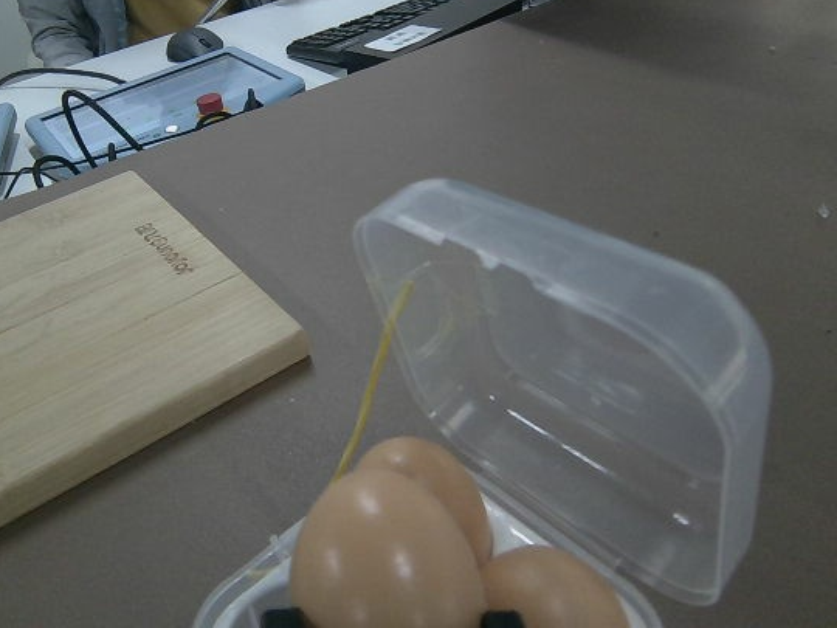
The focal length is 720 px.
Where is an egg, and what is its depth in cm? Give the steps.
Position in the image: (383, 558)
Edge pixels: (295, 548), (470, 548)
Size in pixels = 470 − 295 = 175 px
True size ≈ 3.7 cm
Depth = focal length × true size ÷ size in pixels = 720 × 3.7 ÷ 175 = 15.2 cm
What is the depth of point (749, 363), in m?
0.289
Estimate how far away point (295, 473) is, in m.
0.284
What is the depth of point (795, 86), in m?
0.497
